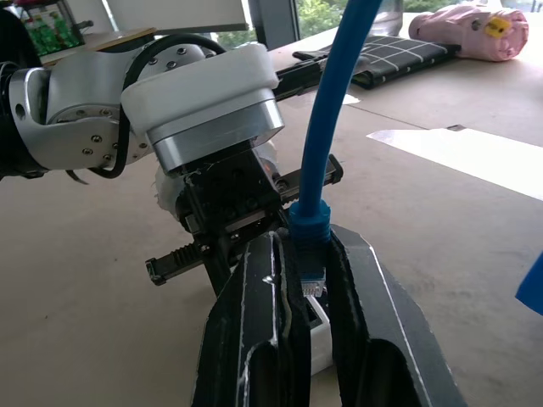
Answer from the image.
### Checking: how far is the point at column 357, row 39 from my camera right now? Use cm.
6.2 centimeters

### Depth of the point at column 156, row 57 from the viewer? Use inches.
6.6 inches

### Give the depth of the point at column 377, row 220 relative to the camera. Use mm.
215 millimeters

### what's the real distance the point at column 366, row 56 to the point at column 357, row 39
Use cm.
42.2 centimeters

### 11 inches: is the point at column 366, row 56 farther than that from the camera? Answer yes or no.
yes

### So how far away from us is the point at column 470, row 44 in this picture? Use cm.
37.9 centimeters

